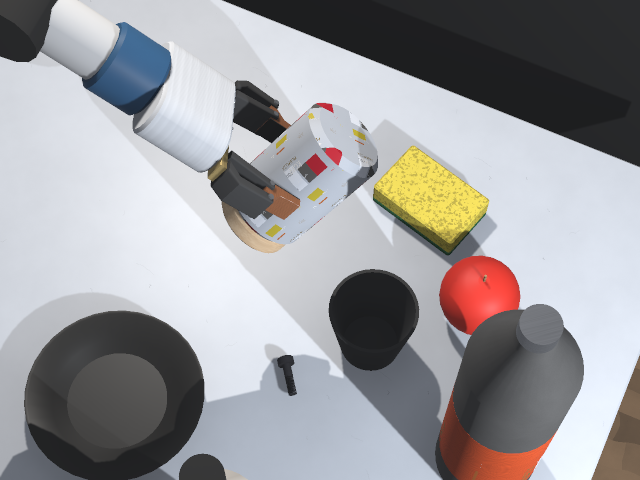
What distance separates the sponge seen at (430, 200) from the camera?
48.4 in
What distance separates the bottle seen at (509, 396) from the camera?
35.8 in
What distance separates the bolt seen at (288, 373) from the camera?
46.0 in
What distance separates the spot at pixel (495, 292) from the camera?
45.2 in
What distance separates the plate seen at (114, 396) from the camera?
45.9 in
